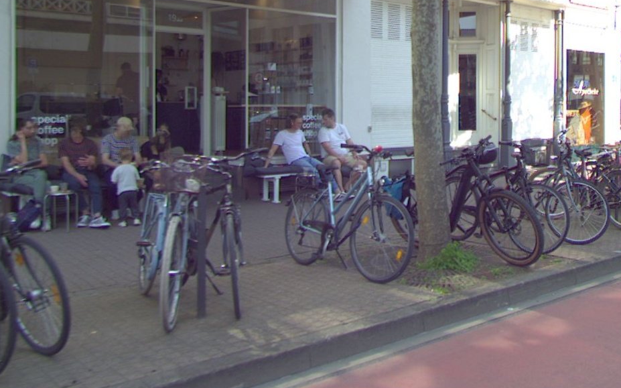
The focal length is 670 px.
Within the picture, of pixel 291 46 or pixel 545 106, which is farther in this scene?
pixel 545 106

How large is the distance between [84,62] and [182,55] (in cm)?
220

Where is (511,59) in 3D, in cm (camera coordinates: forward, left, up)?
(1495, -470, 299)

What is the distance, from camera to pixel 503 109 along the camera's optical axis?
14949mm

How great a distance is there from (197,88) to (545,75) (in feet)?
29.1

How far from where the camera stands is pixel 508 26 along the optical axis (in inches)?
574

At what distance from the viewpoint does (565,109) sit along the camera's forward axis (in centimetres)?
1611

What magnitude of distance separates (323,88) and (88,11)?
18.9ft

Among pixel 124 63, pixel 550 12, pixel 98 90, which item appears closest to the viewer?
pixel 124 63

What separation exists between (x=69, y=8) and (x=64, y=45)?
2.48 ft

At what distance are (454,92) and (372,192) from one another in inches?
411

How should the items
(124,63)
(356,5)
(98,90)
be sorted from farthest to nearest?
(98,90) → (124,63) → (356,5)

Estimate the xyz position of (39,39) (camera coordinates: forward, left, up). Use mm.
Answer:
(13935, 5465, 3058)

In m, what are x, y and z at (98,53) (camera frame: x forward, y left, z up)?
(14.63, 4.53, 2.92)

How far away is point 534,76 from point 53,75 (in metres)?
10.8

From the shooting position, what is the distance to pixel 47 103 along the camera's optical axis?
1224 cm

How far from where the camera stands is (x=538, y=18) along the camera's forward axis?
15530 millimetres

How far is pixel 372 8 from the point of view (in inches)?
470

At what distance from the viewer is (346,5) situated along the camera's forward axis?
11594mm

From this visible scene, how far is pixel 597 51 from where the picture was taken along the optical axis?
1741 centimetres

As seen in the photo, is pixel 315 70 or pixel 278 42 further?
pixel 278 42

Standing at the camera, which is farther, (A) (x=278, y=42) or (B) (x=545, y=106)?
(B) (x=545, y=106)

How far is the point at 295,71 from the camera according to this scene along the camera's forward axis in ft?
43.6
